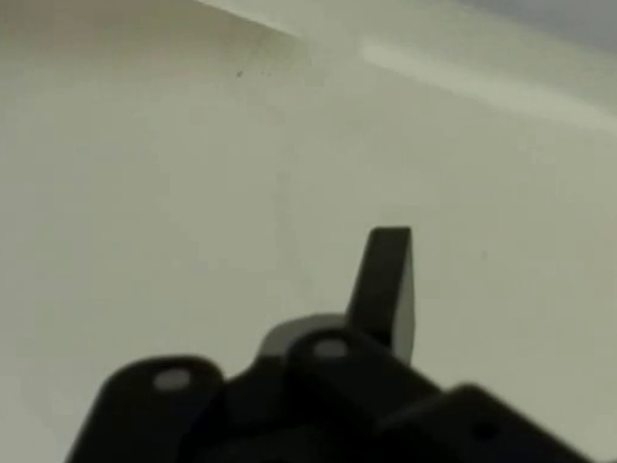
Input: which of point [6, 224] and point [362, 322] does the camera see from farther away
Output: Point [6, 224]
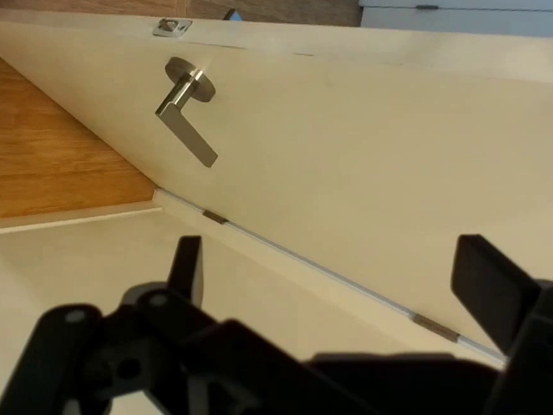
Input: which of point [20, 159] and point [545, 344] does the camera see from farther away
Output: Point [20, 159]
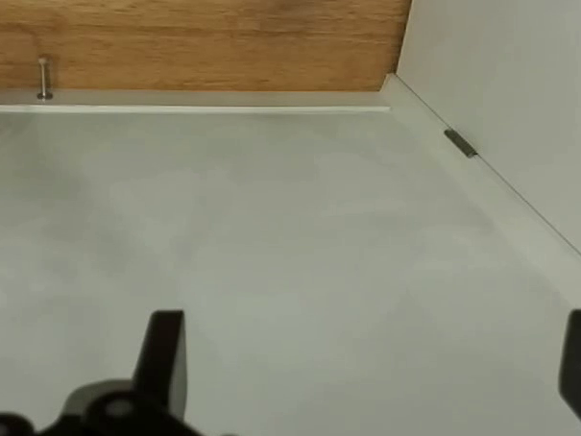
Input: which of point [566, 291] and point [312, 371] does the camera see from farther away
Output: Point [566, 291]
